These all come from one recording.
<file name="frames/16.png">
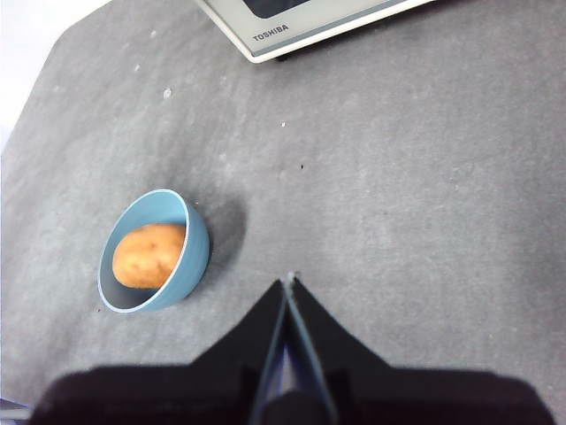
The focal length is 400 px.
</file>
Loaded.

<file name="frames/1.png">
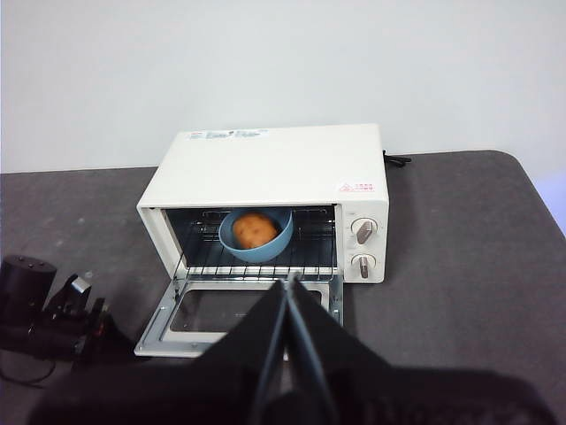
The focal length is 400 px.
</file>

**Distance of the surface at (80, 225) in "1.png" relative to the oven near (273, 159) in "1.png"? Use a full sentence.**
The oven near (273, 159) in "1.png" and the surface at (80, 225) in "1.png" are 49.8 cm apart.

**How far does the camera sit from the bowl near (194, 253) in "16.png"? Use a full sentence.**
The depth of the bowl near (194, 253) in "16.png" is 35.2 cm.

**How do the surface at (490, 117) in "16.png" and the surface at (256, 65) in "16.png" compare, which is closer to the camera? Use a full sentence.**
Looking at the surface at (490, 117) in "16.png" and the surface at (256, 65) in "16.png", the camera sits closer to the surface at (490, 117) in "16.png".

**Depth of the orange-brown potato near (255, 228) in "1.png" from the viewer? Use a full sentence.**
The orange-brown potato near (255, 228) in "1.png" has a depth from the camera of 60.2 cm.

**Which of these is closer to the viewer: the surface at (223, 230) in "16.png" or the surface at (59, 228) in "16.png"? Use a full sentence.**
Of the surface at (223, 230) in "16.png" and the surface at (59, 228) in "16.png", the shallower in depth is the surface at (223, 230) in "16.png".

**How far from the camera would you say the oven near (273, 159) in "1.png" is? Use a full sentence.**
As far as I can tell, the oven near (273, 159) in "1.png" is 62.2 cm from the camera.

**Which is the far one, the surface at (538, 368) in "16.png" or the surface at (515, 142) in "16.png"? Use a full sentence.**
As for the surface at (538, 368) in "16.png" and the surface at (515, 142) in "16.png", the farther away is the surface at (515, 142) in "16.png".

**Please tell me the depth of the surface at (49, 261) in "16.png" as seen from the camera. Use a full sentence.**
Measured from the camera, the surface at (49, 261) in "16.png" is 56.0 cm away.

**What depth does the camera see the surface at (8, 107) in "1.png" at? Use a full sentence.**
The distance from the camera to the surface at (8, 107) in "1.png" comes out to 92.4 cm.

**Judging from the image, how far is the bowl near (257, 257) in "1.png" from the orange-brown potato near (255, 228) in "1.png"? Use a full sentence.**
The direct distance between the bowl near (257, 257) in "1.png" and the orange-brown potato near (255, 228) in "1.png" works out to 5.2 cm.

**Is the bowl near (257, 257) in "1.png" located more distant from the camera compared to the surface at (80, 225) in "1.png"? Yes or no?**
No

